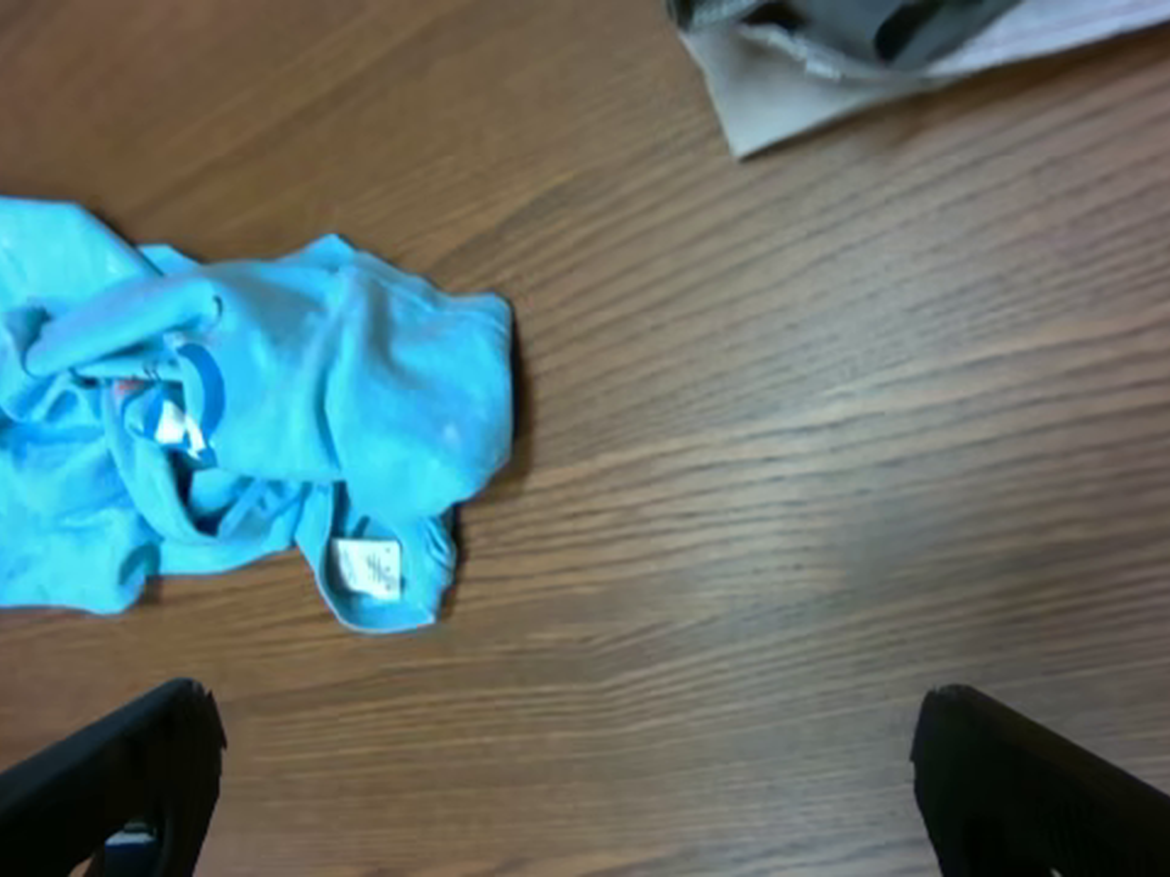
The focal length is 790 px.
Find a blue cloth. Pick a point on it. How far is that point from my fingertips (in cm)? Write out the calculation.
Where the fingertips would meet: pixel (564, 725), depth ≈ 9.5 cm
Blue cloth: pixel (98, 412), depth ≈ 41.2 cm
Forward = object depth − fingertip depth = 41.2 − 9.5 = 31.7 cm
Right of the fingertips ≈ -24.4 cm
Down from the fingertips ≈ -4.7 cm
Straight-line distance = √(forward² + right² + down²) = √(31.7² + (-24.4)² + (-4.7)²) = 40.3 cm
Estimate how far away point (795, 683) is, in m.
0.30
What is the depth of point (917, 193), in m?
0.29
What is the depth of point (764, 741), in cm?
30.6
